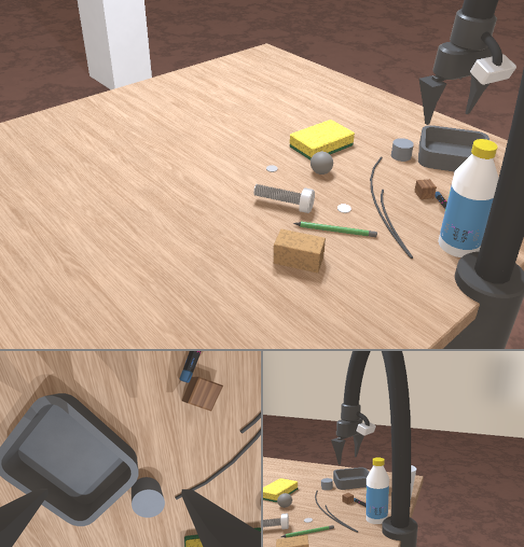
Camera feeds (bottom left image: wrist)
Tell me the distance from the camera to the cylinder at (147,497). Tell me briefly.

Roughly 204 mm.

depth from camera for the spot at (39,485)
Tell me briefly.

208 mm, roughly.

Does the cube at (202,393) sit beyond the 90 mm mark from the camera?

Yes.

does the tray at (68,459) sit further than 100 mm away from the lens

Yes.

